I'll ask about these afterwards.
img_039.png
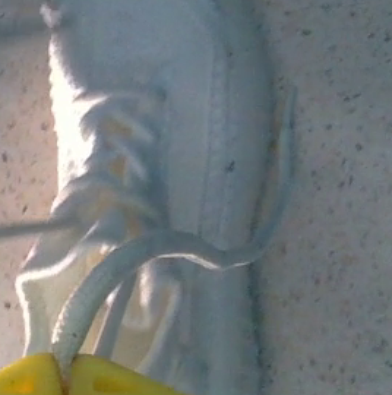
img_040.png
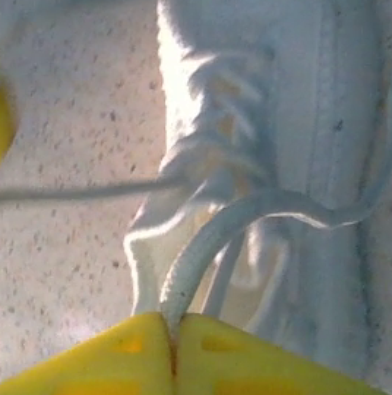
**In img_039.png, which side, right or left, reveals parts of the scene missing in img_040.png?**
Right

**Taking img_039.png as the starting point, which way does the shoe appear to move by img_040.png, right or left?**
Right

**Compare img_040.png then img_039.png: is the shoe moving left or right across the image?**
Left

